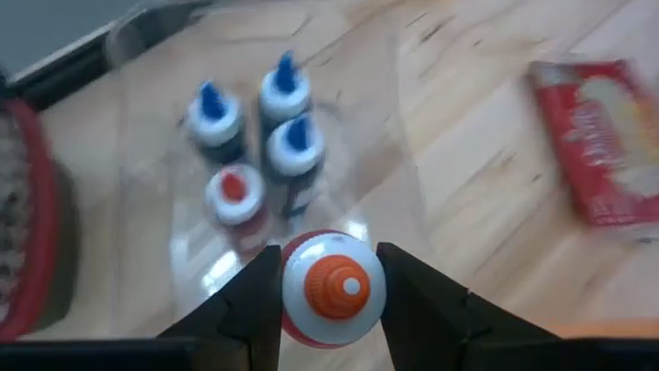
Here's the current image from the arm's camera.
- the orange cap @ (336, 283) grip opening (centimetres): 1.5
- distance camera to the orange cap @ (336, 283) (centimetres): 8.8
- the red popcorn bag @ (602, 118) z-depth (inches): 13.0
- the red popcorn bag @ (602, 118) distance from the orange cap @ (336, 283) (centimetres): 36.5
